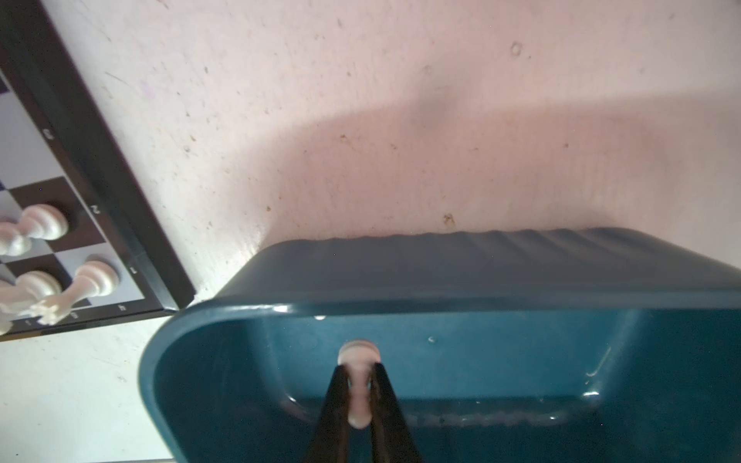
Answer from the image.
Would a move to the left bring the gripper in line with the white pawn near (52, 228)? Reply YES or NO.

YES

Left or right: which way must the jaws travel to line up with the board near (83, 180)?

Left, that's it.

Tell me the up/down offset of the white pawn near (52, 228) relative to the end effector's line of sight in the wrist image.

35 mm up in the tool frame.

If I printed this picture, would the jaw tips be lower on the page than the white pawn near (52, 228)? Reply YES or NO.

YES.

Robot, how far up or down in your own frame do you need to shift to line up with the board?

It's 54 mm up.

